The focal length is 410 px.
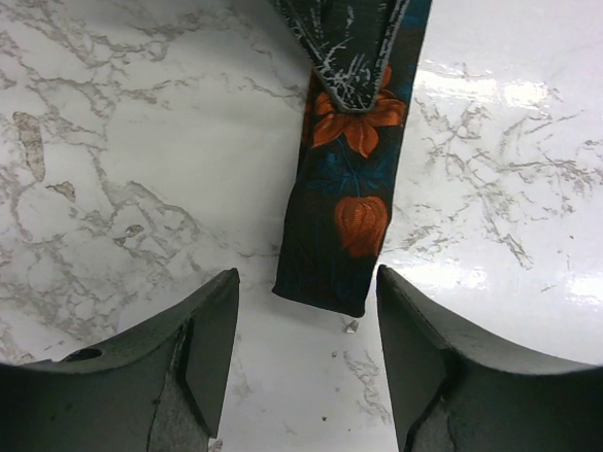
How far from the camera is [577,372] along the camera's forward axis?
40 mm

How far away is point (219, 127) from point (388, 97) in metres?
0.066

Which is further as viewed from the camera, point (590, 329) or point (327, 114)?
point (590, 329)

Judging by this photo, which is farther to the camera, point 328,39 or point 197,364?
point 328,39

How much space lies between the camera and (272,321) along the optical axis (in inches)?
6.75

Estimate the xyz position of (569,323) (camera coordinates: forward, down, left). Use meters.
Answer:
(0.175, 0.044, -0.119)

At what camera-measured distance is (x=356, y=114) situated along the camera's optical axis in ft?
0.464

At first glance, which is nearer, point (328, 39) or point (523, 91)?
point (328, 39)

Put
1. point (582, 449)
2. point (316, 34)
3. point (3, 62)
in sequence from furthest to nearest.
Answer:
point (3, 62) > point (316, 34) > point (582, 449)

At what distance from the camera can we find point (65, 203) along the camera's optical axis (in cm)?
16.2

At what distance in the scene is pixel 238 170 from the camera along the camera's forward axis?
0.162 m

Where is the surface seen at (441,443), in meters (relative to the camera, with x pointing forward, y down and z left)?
(0.076, 0.042, -0.027)

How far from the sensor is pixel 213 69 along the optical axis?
0.157 metres

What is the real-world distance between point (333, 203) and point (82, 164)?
0.100m

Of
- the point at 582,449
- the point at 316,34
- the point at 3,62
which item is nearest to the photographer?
the point at 582,449

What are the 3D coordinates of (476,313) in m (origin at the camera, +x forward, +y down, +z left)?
(0.173, 0.038, -0.076)

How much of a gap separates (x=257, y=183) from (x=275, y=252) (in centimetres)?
2.9

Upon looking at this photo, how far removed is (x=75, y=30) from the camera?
0.153 meters

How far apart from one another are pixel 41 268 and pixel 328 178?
12.2 cm

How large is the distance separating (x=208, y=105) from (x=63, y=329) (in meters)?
0.111

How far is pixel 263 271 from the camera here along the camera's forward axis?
6.62 inches

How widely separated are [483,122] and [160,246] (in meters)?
0.141

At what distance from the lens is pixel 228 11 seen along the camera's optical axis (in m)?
0.154
